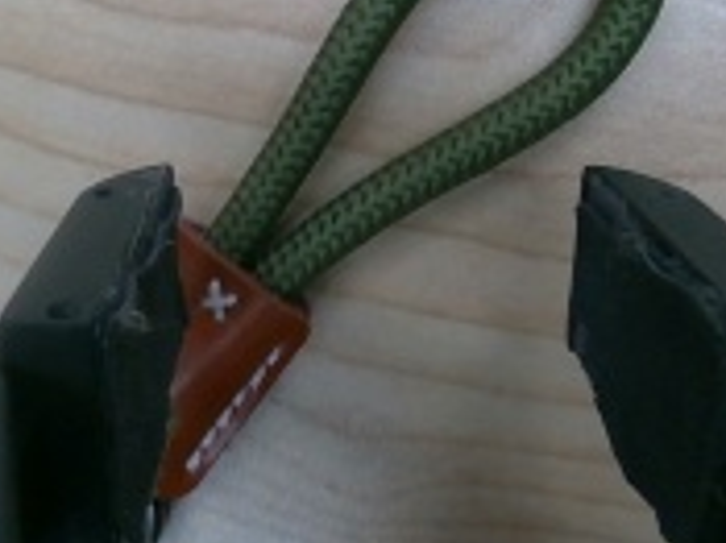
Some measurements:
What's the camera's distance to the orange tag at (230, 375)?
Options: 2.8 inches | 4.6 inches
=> 4.6 inches
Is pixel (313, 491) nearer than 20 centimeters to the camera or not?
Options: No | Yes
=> Yes
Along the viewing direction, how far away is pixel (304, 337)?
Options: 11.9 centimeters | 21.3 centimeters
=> 11.9 centimeters
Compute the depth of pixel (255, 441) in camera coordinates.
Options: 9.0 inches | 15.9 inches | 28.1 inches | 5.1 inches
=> 5.1 inches
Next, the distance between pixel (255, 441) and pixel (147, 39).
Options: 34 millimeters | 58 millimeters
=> 58 millimeters
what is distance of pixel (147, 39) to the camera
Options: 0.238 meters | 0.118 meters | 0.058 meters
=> 0.118 meters
